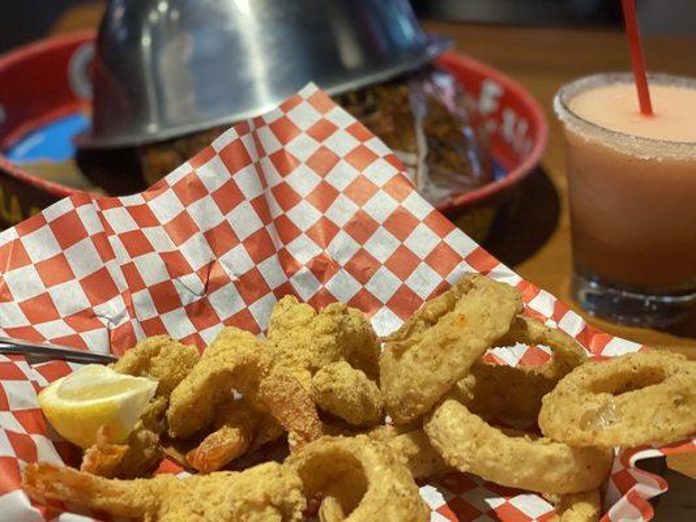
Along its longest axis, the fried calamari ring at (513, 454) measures 76 mm.
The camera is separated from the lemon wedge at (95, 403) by 542 mm.
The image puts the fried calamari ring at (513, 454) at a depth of 524 mm.
